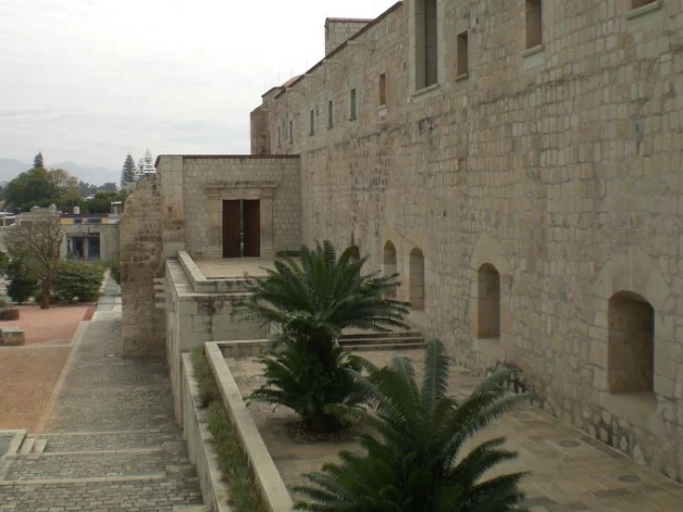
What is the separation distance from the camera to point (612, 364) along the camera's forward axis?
27.8 feet

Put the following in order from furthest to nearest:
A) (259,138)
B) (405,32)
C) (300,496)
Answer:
1. (259,138)
2. (405,32)
3. (300,496)

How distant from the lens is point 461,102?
12128 millimetres

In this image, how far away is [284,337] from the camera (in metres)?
9.44

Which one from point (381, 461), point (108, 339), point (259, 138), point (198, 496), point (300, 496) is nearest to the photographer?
point (381, 461)

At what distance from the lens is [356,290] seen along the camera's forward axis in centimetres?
933

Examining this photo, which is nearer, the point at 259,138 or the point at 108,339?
the point at 108,339

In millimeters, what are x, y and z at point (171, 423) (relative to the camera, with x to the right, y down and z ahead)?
(-3538, 3480, 17535)

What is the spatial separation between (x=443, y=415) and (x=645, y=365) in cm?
385

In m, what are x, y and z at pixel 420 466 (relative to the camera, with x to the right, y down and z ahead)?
(0.51, 1.37, 5.51)

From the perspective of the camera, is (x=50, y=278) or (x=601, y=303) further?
(x=50, y=278)

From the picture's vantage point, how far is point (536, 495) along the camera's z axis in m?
7.39

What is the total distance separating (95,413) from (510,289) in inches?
444

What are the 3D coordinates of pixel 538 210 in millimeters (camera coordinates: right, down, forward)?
(2279, -528, 9856)

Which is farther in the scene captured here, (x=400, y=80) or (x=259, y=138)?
(x=259, y=138)

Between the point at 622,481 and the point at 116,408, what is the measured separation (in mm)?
13860

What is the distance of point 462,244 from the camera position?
12.4 meters

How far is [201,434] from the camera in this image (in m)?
10.0

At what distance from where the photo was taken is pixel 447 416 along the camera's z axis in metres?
5.57

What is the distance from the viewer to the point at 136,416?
59.8 feet

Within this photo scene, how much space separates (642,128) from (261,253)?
58.6ft

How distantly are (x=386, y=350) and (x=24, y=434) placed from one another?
23.5 ft

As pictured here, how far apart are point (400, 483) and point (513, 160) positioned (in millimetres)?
5910
